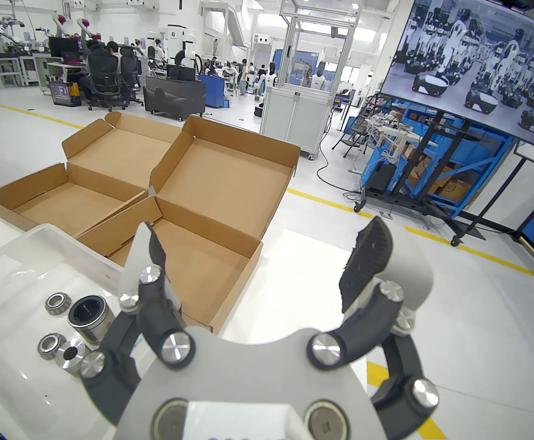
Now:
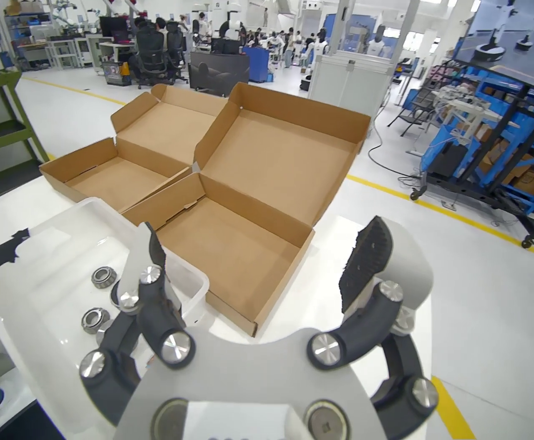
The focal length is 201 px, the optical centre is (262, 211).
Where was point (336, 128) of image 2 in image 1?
[275, 156]
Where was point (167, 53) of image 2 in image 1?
[121, 76]
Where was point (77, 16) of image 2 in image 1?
[24, 34]
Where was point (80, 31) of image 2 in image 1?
[26, 49]
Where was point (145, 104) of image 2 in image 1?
[98, 131]
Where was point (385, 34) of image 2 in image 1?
[327, 68]
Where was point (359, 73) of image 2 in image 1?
[304, 103]
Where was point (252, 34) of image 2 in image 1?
[208, 62]
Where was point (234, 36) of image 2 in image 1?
[190, 64]
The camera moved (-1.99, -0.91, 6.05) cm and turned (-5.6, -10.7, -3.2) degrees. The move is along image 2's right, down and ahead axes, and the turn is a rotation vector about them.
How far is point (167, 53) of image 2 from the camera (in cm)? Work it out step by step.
In image 1: (121, 76)
Lens distortion: too large to triangulate
Estimated depth: about 347.9 cm
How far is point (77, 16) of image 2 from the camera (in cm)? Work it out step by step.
In image 1: (24, 34)
Lens distortion: too large to triangulate
Estimated depth: about 372.8 cm
